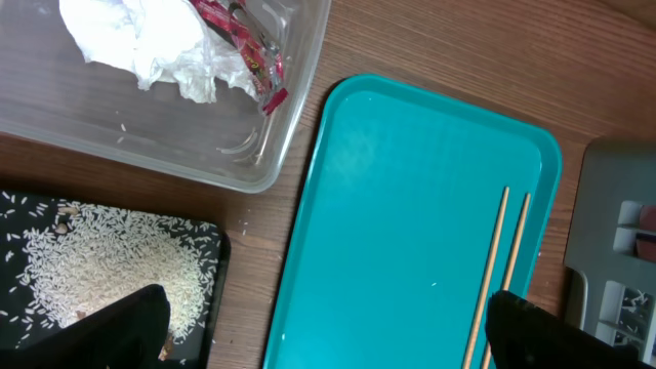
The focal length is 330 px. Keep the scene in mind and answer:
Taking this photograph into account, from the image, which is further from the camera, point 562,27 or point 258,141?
point 562,27

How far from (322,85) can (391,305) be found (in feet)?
0.849

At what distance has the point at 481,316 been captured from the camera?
1.361ft

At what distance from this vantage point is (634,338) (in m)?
0.362

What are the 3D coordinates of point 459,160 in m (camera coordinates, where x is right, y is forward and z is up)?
(0.152, 0.387, 0.029)

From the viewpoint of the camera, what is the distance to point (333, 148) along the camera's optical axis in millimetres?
352

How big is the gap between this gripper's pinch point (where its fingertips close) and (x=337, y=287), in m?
0.284

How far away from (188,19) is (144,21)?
0.106 feet

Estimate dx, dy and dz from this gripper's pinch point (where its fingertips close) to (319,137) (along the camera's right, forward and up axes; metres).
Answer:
(-0.009, 0.242, 0.082)

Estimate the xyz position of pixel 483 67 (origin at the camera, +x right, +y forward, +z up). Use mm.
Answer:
(178, 383, 137)

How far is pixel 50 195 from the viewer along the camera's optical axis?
0.298m

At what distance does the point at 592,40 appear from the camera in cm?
41.4

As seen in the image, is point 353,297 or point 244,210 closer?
point 244,210

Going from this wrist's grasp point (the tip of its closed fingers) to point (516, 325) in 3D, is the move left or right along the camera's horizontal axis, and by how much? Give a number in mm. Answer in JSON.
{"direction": "right", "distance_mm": 47}

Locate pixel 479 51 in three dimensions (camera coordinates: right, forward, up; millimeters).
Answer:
(172, 379, 154)

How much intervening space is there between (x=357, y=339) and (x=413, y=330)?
0.232ft

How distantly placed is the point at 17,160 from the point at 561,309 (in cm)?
64.1

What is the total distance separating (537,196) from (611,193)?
0.080 meters

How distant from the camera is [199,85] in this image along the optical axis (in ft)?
0.953

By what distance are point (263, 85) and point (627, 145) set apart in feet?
1.402

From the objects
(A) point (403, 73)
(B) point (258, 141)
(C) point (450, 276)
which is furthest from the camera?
(C) point (450, 276)

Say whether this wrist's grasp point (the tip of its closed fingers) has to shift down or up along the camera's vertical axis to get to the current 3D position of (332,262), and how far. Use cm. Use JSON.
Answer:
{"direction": "down", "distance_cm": 5.1}

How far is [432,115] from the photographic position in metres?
0.372

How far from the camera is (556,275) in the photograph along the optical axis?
0.441m

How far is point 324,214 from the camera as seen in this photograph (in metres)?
0.357

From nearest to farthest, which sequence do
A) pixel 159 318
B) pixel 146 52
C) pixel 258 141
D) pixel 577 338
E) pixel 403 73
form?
pixel 577 338, pixel 159 318, pixel 146 52, pixel 258 141, pixel 403 73

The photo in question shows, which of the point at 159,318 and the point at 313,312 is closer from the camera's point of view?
the point at 159,318
